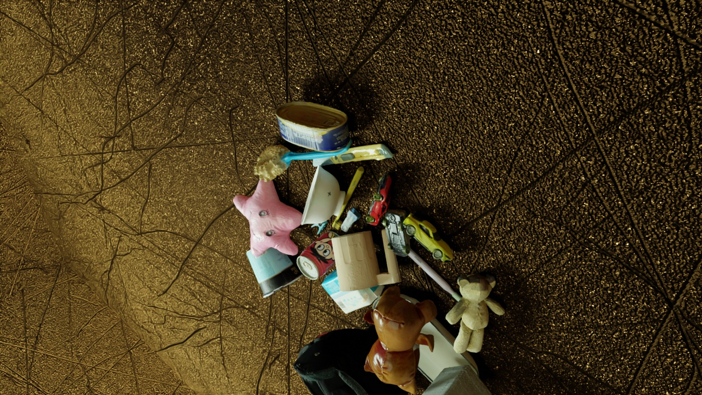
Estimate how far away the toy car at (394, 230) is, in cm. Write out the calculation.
Endpoints: (394, 209), (400, 256)
Physical span ≈ 8.5 cm
Span in pixels = √((400 - 394)² + (256 - 209)²) = 47 px
Focal length ≈ 500 px
Depth = focal length × physical span / span in pixels = 500 × 8.5 / 47 = 90.4 cm
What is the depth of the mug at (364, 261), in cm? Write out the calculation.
Endpoints: (335, 266), (396, 256)
Physical span ≈ 11.7 cm
Span in pixels = √((396 - 335)² + (266 - 256)²) = 62 px
Depth = focal length × physical span / span in pixels = 500 × 11.7 / 62 = 94.4 cm
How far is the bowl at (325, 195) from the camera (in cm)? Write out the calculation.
Endpoints: (321, 166), (303, 224)
Physical span ≈ 11.6 cm
Span in pixels = √((321 - 303)² + (224 - 166)²) = 61 px
Depth = focal length × physical span / span in pixels = 500 × 11.6 / 61 = 95.1 cm
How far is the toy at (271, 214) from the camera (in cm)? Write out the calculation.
Endpoints: (259, 180), (258, 256)
Physical span ≈ 17.1 cm
Span in pixels = √((259 - 258)² + (256 - 180)²) = 76 px
Depth = focal length × physical span / span in pixels = 500 × 17.1 / 76 = 112.5 cm
